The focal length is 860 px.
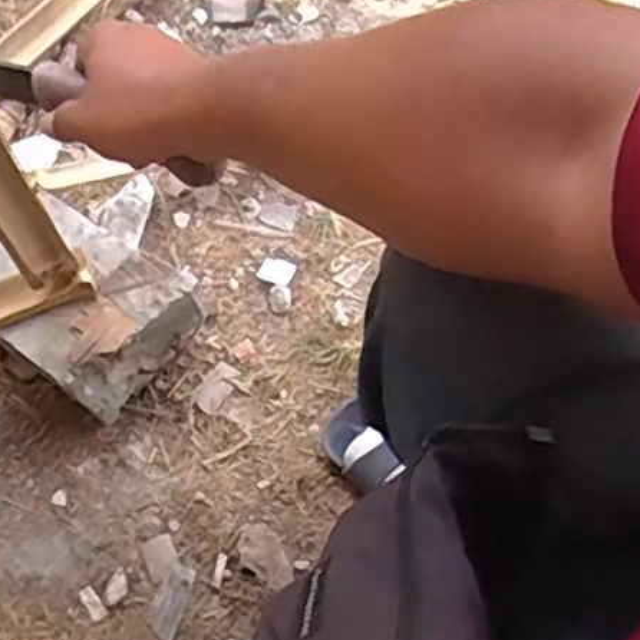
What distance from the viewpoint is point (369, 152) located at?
38.8 cm

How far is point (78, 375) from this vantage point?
77.8 centimetres

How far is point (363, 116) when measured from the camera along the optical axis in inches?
15.16

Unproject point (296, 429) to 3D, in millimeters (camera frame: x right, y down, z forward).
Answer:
(-25, 112, 857)

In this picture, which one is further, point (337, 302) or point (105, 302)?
point (337, 302)

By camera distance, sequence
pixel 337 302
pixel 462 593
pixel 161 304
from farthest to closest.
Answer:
pixel 337 302, pixel 161 304, pixel 462 593

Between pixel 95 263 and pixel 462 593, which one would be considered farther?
pixel 95 263

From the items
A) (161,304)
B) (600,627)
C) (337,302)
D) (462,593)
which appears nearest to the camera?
(462,593)

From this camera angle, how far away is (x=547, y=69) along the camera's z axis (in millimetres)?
333

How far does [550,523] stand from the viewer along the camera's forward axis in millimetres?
397

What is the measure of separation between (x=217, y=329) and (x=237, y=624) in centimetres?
29.9

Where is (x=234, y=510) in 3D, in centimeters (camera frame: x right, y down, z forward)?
(-8.5, 18.9, 82.7)

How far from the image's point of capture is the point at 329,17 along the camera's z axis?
3.396 feet

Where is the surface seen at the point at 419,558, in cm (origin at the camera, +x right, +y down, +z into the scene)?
(4.1, 10.0, 34.9)

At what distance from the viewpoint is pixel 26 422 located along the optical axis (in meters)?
0.87

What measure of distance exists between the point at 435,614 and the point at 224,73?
0.27 metres

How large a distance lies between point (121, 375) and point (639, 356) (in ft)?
1.75

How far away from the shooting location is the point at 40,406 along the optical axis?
87.6 cm

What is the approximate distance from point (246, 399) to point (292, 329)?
0.283ft

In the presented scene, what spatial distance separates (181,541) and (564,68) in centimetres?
62.1

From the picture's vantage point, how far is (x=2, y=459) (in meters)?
0.86

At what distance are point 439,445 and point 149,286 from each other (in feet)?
1.53
